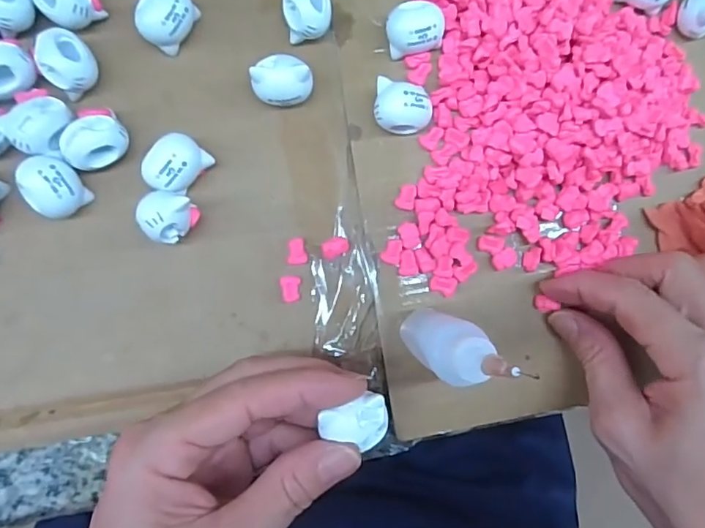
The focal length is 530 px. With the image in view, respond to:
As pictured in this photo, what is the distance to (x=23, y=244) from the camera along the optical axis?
9.49 inches

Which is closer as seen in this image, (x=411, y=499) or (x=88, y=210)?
(x=88, y=210)

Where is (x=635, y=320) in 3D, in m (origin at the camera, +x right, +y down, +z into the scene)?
(0.111, 0.022, 0.199)

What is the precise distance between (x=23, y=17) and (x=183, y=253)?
0.386ft

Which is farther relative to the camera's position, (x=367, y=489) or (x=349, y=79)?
(x=367, y=489)

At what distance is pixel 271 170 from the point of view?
24.6 cm

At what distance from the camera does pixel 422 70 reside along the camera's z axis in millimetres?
244

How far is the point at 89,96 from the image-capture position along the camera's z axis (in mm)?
244

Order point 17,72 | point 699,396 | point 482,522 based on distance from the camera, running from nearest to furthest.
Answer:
point 699,396
point 17,72
point 482,522

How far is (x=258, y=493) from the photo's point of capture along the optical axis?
18.5cm

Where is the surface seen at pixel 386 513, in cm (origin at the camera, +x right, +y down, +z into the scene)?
(2.4, 17.1, 36.3)

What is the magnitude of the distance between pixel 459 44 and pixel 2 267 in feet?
0.740

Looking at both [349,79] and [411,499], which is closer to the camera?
[349,79]

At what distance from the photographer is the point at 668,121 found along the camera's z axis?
238 mm

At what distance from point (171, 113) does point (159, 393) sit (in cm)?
12.5

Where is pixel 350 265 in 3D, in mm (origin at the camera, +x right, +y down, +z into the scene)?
(0, 1, 242)

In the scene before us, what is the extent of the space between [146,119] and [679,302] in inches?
9.44

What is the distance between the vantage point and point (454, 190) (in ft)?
0.778

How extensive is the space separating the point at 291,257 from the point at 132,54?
11.7 centimetres

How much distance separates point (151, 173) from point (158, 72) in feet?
0.174

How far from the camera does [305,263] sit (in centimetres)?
24.1

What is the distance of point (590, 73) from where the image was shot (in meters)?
0.234

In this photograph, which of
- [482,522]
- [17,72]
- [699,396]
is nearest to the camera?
[699,396]
